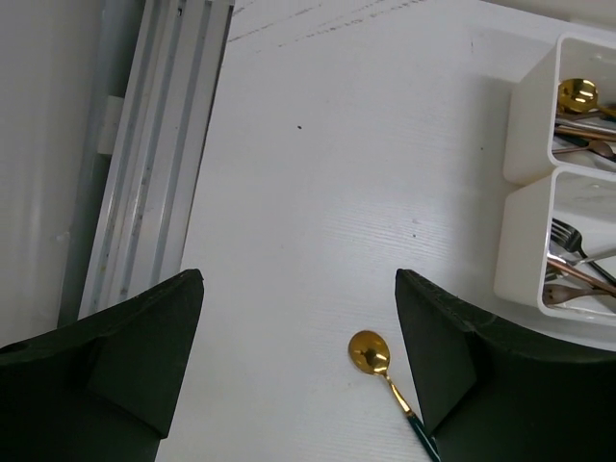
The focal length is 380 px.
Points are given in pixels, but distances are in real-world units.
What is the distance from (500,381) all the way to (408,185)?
38.6 centimetres

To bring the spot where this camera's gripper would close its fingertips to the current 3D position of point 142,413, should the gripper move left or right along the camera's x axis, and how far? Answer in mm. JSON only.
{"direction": "left", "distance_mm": 38}

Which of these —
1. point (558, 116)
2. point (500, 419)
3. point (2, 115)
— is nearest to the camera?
point (500, 419)

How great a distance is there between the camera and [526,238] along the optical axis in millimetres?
379

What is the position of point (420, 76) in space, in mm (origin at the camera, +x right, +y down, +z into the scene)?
(132, -193, 453)

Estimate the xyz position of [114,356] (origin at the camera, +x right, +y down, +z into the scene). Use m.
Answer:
(-0.044, 0.027, 0.083)

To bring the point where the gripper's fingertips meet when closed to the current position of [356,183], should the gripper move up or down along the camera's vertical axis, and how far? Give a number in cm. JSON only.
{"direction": "up", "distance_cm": 7.7}

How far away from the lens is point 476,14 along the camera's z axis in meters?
0.470

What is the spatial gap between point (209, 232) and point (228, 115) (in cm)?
13.3

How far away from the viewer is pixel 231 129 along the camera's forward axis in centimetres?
42.1

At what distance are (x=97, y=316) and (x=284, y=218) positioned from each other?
324 millimetres

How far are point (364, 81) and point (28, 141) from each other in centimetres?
38.1

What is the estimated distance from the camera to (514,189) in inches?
17.67

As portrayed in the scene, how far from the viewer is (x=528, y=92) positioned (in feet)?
1.367

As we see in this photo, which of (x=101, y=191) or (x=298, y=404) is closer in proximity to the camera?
(x=298, y=404)

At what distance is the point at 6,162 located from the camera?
38.8cm

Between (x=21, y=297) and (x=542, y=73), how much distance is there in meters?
0.606

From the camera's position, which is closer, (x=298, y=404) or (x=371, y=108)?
(x=298, y=404)

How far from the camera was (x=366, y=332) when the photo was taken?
0.410 metres

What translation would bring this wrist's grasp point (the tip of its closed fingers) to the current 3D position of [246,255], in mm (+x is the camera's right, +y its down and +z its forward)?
(-63, 4, 258)

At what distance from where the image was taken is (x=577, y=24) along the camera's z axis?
1.612 feet

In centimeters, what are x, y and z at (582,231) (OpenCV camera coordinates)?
(32.6, -0.6, 44.7)

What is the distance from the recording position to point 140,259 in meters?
0.411

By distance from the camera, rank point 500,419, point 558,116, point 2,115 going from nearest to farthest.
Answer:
point 500,419, point 2,115, point 558,116

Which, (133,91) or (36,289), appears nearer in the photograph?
(36,289)

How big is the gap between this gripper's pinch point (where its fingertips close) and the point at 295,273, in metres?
0.262

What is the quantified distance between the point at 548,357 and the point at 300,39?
45.9 centimetres
